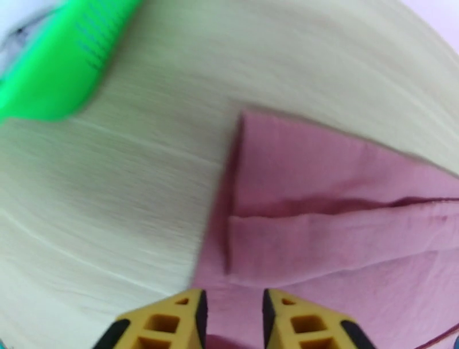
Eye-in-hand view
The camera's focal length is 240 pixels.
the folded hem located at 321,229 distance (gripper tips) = 88 millimetres.
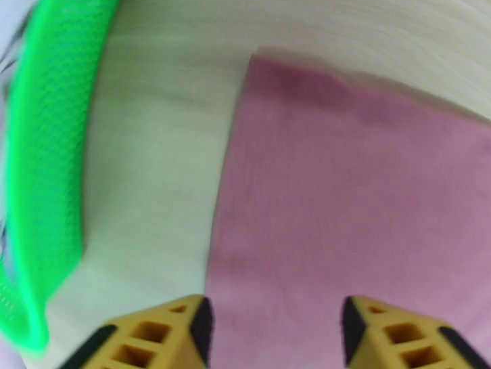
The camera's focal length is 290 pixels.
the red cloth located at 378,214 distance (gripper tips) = 107 millimetres.
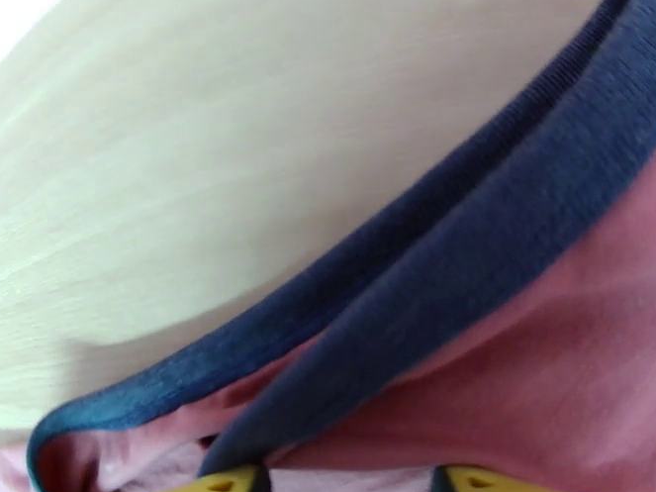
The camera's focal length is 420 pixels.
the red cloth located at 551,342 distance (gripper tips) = 55 millimetres.
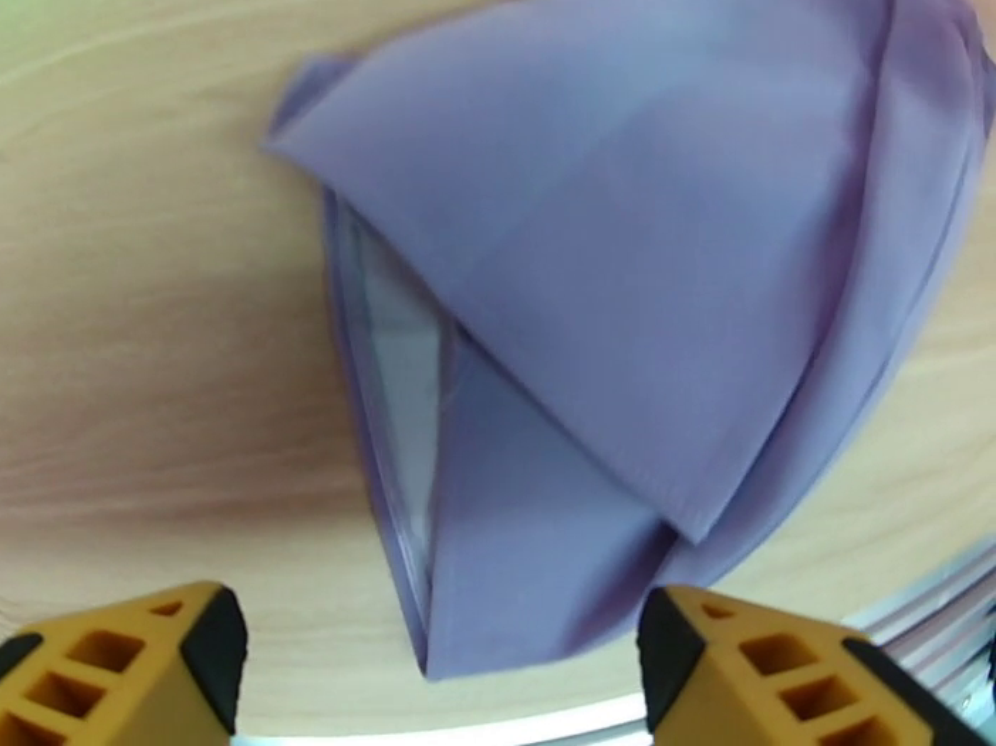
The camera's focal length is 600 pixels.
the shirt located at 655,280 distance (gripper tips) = 131 millimetres.
